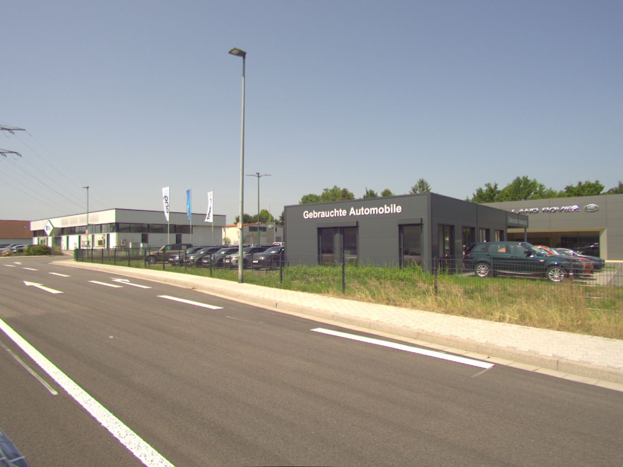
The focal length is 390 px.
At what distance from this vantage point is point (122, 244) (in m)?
59.8

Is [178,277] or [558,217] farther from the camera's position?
[558,217]

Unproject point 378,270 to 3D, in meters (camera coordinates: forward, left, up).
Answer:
(19.85, -3.36, -1.83)

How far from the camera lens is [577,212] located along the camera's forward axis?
42080 mm

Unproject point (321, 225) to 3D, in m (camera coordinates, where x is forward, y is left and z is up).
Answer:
(23.03, -0.56, 0.49)

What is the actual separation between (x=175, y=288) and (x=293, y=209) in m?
11.1

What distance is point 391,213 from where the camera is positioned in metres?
20.2

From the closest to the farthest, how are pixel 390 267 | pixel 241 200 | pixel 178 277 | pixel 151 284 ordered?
pixel 241 200 < pixel 151 284 < pixel 178 277 < pixel 390 267

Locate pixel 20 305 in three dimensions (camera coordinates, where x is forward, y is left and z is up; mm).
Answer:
(9565, 7430, -1793)

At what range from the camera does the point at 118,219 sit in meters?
59.5

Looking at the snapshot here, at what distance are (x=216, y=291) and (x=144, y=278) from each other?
7311mm

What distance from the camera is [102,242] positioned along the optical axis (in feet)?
206

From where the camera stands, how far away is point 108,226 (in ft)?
198

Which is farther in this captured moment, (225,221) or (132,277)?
(225,221)

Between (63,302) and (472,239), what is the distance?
21.7 m

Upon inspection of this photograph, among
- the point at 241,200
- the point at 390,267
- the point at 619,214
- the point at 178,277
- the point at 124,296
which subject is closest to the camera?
the point at 124,296

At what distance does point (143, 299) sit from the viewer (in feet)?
37.4

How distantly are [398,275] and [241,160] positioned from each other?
9.29 metres

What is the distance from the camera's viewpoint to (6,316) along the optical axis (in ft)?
26.4

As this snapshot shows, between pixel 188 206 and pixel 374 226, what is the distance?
30.0 metres

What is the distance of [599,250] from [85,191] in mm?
54081

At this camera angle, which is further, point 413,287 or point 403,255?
point 403,255

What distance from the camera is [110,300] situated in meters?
10.9
